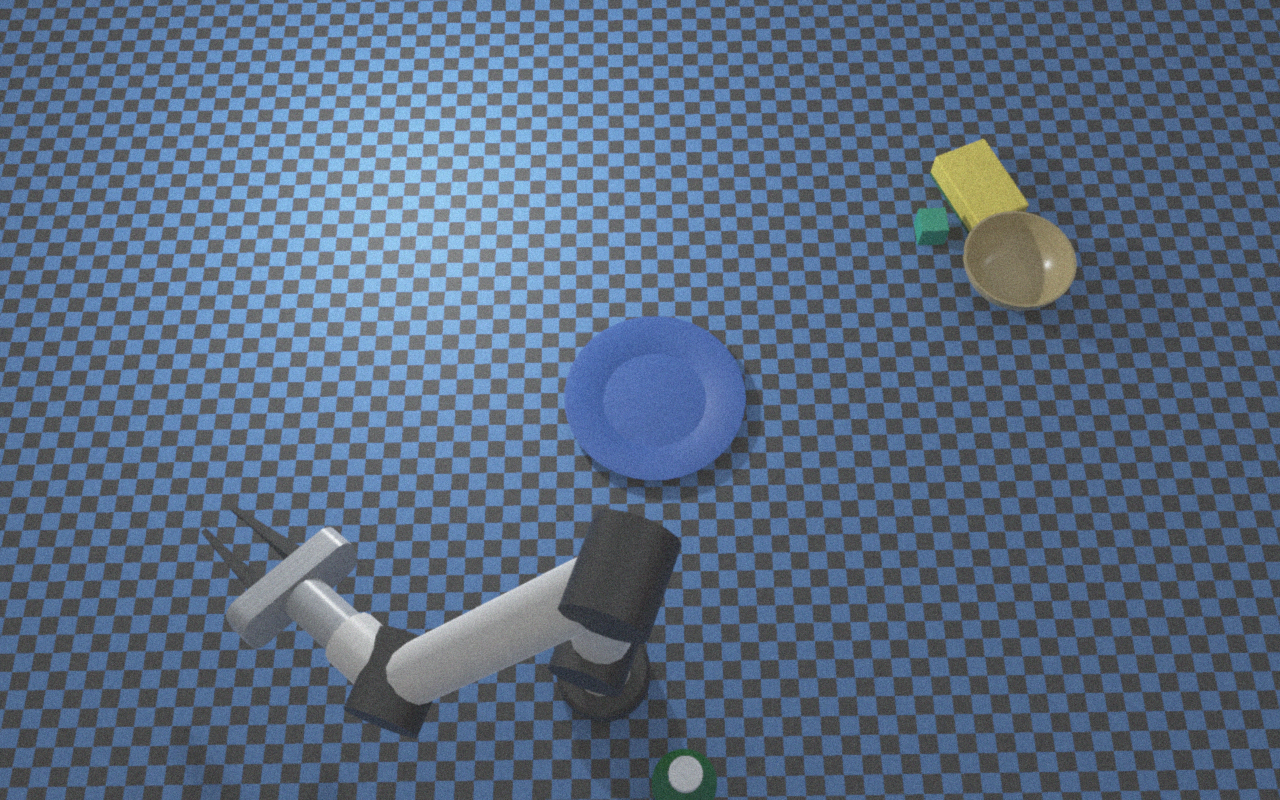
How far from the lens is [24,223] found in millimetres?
1577

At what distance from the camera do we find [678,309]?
59.65 inches

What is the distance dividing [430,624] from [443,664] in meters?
0.27

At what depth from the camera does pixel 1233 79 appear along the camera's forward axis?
64.93 inches

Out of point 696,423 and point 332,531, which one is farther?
point 696,423

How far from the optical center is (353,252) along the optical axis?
1.55 m

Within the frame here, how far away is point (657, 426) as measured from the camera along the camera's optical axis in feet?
4.75

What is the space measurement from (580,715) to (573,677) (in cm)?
13.7

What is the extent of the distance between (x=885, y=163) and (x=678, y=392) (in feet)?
1.36

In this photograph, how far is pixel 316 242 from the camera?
5.120 ft

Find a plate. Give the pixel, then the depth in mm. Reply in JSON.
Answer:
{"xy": [654, 398], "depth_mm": 1461}

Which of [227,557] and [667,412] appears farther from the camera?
[667,412]

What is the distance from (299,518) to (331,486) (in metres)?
0.05

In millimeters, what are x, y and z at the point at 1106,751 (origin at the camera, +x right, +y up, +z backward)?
(473, -356, -1293)

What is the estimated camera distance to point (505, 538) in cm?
139.6

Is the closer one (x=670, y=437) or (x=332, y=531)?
(x=332, y=531)

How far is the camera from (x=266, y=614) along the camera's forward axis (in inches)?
47.57

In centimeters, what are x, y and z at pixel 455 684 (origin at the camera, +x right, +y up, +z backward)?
(-16.0, -24.6, -110.3)

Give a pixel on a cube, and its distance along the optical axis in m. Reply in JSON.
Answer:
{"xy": [931, 226], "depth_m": 1.522}
